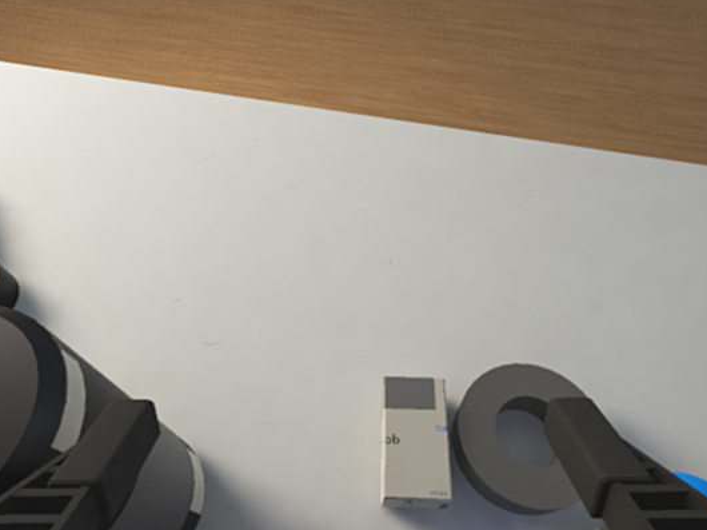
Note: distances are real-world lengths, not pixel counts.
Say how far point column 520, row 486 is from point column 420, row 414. 2.0 inches
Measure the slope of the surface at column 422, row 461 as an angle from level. 0 degrees
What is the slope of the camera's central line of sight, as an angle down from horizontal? 53 degrees
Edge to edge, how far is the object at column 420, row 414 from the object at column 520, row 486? 0.2 inches
